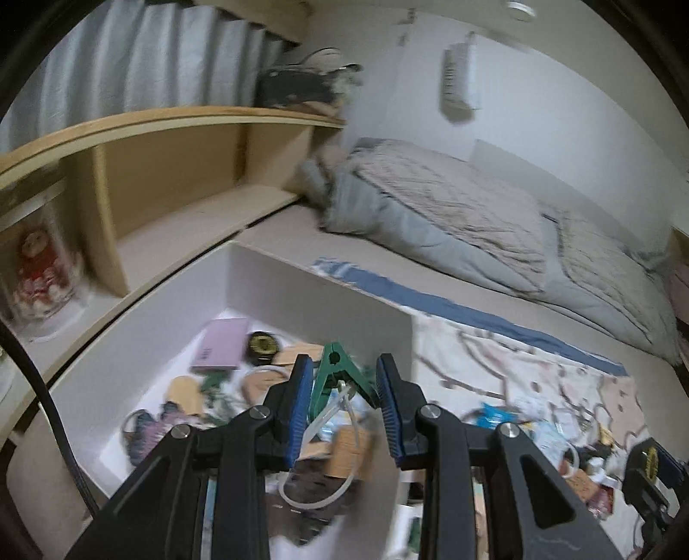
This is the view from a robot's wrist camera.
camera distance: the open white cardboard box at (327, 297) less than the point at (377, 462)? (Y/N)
N

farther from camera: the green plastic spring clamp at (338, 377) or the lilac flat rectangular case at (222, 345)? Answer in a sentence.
Of the green plastic spring clamp at (338, 377) and the lilac flat rectangular case at (222, 345), the camera is farther from the lilac flat rectangular case.

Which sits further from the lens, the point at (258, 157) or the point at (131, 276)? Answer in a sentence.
Of the point at (131, 276) and the point at (258, 157), the one sitting further away is the point at (258, 157).

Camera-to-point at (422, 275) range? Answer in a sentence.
In this image, the depth of the point at (422, 275) is roughly 65.5 cm.

